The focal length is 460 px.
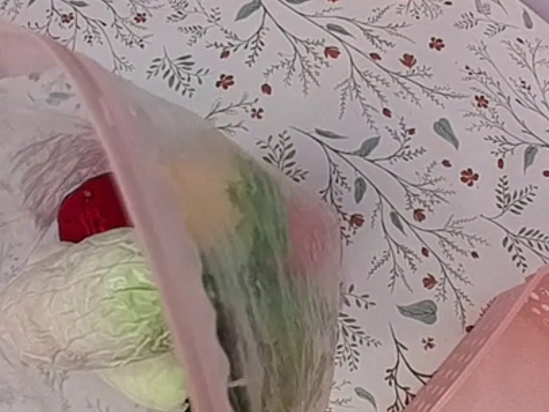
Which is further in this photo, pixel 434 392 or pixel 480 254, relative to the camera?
pixel 480 254

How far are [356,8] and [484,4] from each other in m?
0.149

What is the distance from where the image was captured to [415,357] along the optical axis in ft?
1.103

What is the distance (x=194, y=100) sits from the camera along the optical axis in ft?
1.337

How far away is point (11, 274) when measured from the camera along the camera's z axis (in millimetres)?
362

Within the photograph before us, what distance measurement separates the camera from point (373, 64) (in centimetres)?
41.5

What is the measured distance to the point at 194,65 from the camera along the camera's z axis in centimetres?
41.9

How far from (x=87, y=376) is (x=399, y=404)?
249 mm

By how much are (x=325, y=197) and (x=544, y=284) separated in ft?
0.611

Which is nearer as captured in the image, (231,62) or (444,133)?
(444,133)

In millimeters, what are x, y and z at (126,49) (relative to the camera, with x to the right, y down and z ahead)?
(-148, -158, 429)

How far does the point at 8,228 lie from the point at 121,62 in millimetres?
194

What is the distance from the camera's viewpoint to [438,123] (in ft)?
1.295

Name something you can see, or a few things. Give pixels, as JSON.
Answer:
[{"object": "zipper", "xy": [180, 280]}]

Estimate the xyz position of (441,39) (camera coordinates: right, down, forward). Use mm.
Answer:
(169, -166, 422)

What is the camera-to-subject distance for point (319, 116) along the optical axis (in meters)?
0.399

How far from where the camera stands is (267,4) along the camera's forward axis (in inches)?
17.32
